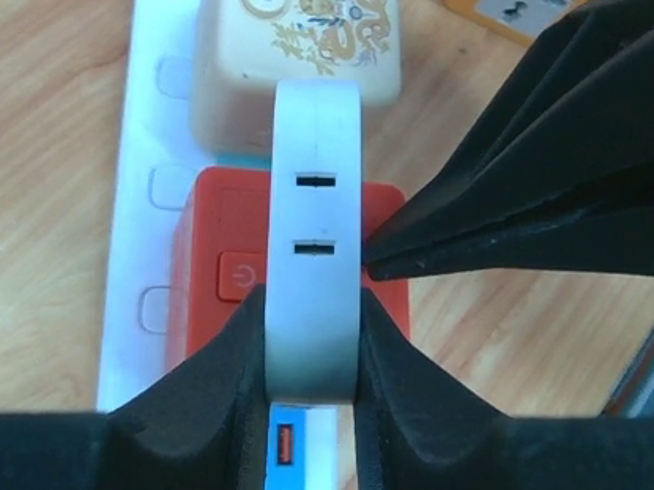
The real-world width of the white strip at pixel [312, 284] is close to 1.6 centimetres.
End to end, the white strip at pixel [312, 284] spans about 5.8 centimetres.
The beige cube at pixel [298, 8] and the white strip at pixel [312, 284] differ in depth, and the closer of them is the white strip.
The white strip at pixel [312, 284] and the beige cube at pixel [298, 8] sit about 10.7 centimetres from each other.
